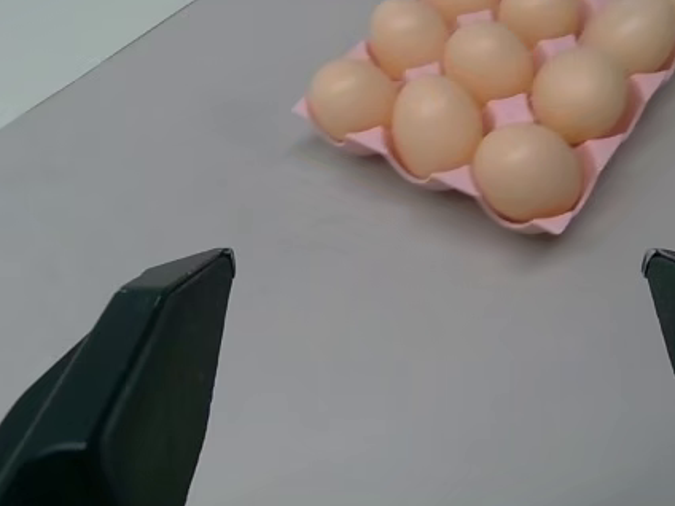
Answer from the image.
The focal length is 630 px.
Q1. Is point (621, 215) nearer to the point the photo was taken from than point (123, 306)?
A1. no

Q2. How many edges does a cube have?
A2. 12 edges

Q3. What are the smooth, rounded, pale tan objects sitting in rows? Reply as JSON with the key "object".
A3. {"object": "eggs"}

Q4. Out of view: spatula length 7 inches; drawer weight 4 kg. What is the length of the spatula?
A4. 7 inches

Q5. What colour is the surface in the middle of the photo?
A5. Light grey

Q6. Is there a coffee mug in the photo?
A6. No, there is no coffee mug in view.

